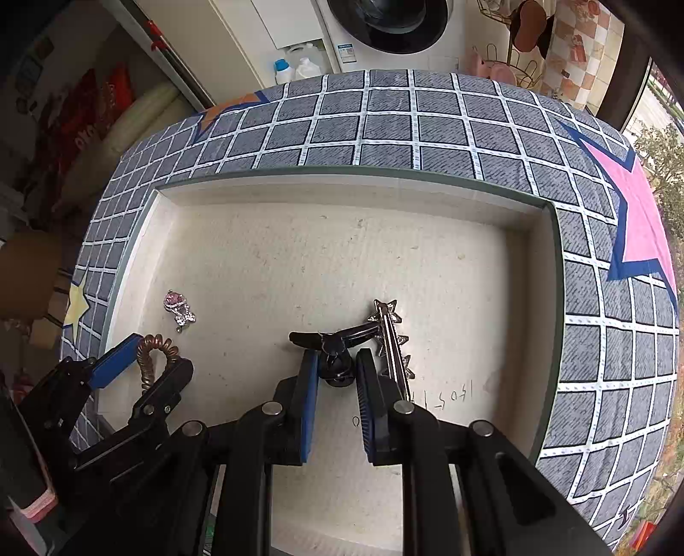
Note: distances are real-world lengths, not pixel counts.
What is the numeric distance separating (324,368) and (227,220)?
13.4 centimetres

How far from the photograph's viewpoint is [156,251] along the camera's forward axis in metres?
0.197

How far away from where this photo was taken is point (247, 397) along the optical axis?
0.464ft

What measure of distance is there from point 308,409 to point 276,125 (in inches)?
9.40

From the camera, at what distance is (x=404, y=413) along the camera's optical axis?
7.3cm

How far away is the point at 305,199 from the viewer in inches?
6.42

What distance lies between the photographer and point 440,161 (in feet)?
0.508

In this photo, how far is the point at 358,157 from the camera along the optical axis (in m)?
0.172

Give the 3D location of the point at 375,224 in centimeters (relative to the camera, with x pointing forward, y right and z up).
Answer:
(15.1, 2.4, 4.0)

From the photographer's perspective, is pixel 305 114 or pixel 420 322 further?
pixel 305 114

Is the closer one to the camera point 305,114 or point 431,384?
point 431,384

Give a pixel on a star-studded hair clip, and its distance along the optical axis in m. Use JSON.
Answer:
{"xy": [391, 338], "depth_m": 0.125}

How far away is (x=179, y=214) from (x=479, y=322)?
25.0 cm

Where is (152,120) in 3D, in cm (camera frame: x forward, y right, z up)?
(71.8, -76.1, 71.5)

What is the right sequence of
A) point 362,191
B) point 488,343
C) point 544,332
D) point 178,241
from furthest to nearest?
point 178,241, point 362,191, point 488,343, point 544,332

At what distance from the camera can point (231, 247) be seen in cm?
17.4

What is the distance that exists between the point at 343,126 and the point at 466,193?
12.4 centimetres

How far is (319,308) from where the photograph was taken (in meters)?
0.145
